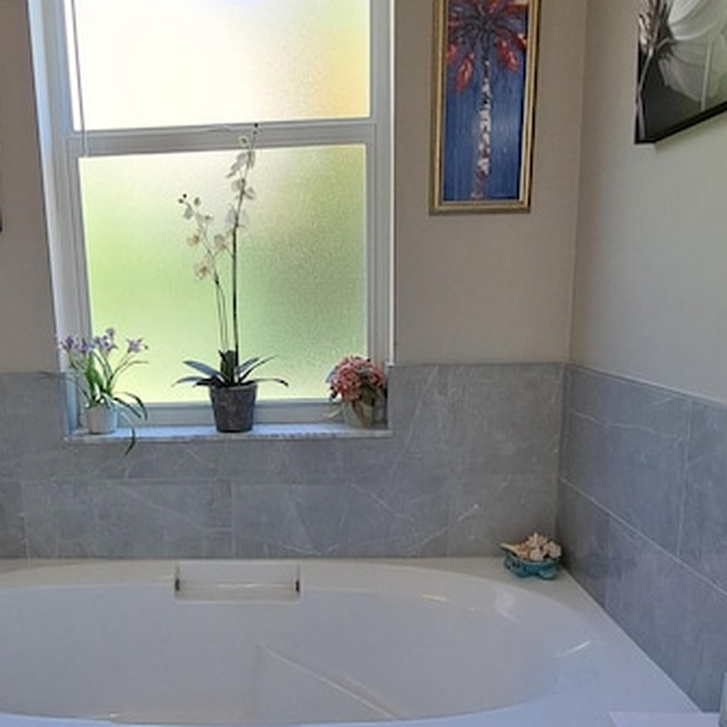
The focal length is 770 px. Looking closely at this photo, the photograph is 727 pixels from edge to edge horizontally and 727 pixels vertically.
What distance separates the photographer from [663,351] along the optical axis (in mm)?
1695

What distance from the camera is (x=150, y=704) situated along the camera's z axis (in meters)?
1.99

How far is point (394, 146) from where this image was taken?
2149mm

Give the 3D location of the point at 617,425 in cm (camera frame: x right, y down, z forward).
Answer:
(57, 15, 186)

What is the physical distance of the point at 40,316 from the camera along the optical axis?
83.5 inches

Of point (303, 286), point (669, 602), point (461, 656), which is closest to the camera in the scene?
point (669, 602)

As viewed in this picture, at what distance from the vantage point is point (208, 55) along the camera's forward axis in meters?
2.28

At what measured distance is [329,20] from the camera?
2306mm

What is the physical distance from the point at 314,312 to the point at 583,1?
1026mm

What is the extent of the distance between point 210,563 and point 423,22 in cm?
153

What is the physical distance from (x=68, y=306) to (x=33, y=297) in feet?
0.48

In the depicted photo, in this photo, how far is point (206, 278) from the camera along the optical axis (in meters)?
2.31

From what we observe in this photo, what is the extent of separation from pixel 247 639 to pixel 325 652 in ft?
0.71

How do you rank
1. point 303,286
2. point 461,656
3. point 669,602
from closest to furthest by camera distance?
point 669,602, point 461,656, point 303,286

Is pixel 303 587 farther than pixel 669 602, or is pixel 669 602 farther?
pixel 303 587

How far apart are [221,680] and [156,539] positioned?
0.45 metres

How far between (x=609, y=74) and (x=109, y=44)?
1336 mm

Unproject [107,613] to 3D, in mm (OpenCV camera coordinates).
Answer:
(-716, 697, 1993)

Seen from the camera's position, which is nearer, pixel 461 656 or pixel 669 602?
pixel 669 602

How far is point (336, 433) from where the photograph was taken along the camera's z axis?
2.18 metres

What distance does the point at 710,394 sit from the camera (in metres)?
1.49

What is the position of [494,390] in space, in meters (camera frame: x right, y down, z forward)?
(0.35, 0.09, 2.22)
